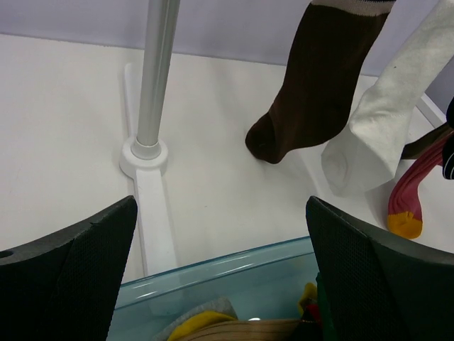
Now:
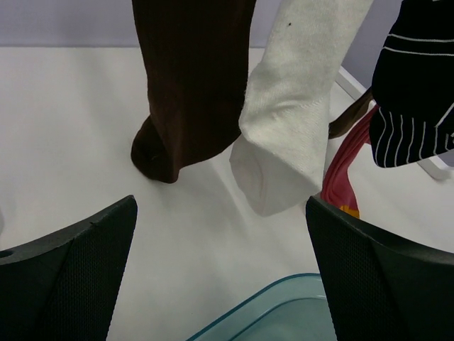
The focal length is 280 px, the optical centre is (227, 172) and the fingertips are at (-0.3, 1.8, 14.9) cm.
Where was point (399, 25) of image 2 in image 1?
out of view
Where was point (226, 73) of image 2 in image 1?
[339, 90]
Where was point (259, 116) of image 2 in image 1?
[362, 117]
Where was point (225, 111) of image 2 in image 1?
[333, 115]
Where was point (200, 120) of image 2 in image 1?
[312, 119]
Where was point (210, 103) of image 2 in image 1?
[322, 108]
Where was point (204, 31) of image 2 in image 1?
[333, 63]
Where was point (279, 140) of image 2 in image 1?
[372, 135]
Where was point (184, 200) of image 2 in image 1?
[278, 178]
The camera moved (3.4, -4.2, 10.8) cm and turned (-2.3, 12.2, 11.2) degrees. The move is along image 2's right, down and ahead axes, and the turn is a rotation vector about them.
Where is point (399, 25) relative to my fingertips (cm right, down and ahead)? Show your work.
In image 1: out of view, so can't triangulate
Depth by eye ≈ 18.2 cm
Right of the camera ≈ 11.4 cm
Down from the camera ≈ -9.7 cm
From the fingertips = (right, down, depth) - fingertips = (11.4, -9.7, 18.2) - (-0.3, 1.8, 14.9) = (11.7, -11.5, 3.3) cm
Would closing now pinch that exact spot? no
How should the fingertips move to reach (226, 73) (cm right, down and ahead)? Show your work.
In image 1: (339, 90)
Lens distortion: small
With the camera's turn undone = (339, 90) rotated by (2.3, -12.2, -11.2) degrees = (258, 69)
Disparity in x = 258 - 226 = 32 px
Pixels from centre = 258 - 227 = 31 px
Depth = (focal length * move right - pixels from centre * move ahead) / disparity = (280 * 3.4 - 31 * 10.8) / 32 = (952 - 334.8) / 32 = 617.2 / 32 = 19.3 cm
Right of the camera = (x - centre x) * depth / focal length = (226 - 227) * 19.3 / 280 = -0.1 cm
Down from the camera = (y - centre y) * depth / focal length = (73 - 172) * 19.3 / 280 = -6.8 cm
From the fingertips = (right, down, depth) - fingertips = (-0.1, -6.8, 19.3) - (-0.3, 1.8, 14.9) = (0.2, -8.6, 4.4) cm
Would closing now pinch that exact spot? no
